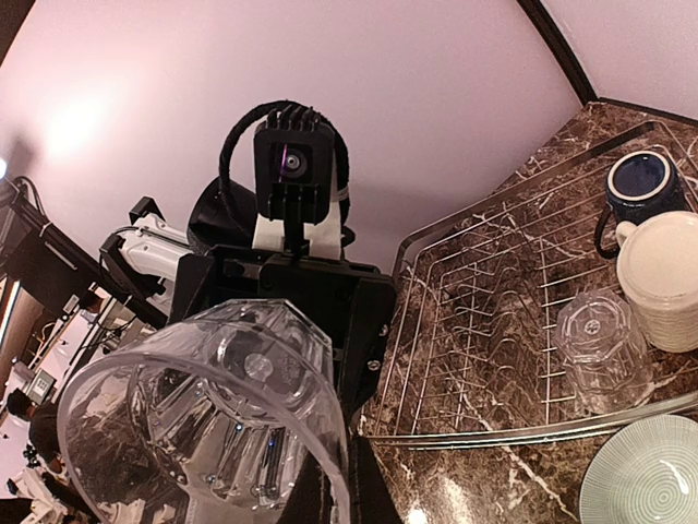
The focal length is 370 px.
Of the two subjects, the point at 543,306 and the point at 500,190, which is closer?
the point at 543,306

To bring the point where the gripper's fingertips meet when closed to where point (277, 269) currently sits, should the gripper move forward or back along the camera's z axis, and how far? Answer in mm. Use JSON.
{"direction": "forward", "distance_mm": 99}

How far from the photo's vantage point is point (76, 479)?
0.237ft

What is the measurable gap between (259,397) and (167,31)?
0.688 m

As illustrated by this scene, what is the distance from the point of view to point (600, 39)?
453mm

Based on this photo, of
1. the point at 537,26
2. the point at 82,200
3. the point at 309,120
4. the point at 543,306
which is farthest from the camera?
the point at 82,200

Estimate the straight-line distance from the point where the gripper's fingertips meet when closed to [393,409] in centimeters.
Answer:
44.1

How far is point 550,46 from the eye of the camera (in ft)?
1.872

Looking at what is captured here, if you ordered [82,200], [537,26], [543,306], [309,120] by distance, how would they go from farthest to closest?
[82,200]
[537,26]
[543,306]
[309,120]

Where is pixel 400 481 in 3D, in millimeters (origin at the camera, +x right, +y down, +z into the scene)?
(76, 269, 402)

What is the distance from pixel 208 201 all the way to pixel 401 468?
381 mm

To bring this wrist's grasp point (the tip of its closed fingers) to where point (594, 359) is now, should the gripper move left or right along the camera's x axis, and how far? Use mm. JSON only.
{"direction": "right", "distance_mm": 188}

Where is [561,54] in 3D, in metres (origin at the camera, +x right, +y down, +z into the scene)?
(0.436, -0.409, 0.566)

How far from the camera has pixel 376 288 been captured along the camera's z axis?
0.182 meters

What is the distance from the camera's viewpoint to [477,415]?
0.393 metres

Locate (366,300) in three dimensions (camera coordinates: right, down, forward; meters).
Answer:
(0.013, 0.018, 0.177)

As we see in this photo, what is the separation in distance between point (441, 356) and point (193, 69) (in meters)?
0.620

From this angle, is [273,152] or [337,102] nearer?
[273,152]

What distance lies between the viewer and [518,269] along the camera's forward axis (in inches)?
19.31

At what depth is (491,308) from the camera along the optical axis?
0.487 metres

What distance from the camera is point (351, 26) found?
55.3 centimetres

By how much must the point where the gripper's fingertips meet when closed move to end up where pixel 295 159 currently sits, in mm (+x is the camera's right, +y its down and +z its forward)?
(-20, -98, 69)

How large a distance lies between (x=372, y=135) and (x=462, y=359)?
413mm

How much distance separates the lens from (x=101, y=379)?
0.083m

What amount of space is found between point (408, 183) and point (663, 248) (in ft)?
1.663

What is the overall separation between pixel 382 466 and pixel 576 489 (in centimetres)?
25.6
